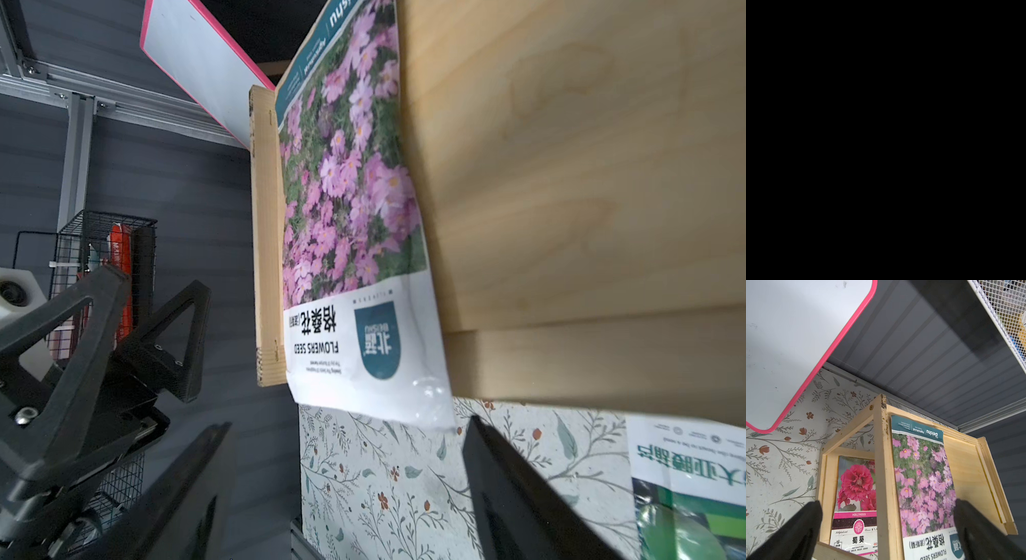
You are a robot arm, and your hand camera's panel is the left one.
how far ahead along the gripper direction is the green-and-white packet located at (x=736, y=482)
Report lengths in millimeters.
59 millimeters.
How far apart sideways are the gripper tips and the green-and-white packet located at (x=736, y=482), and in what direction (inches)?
Right by 8.6 inches.
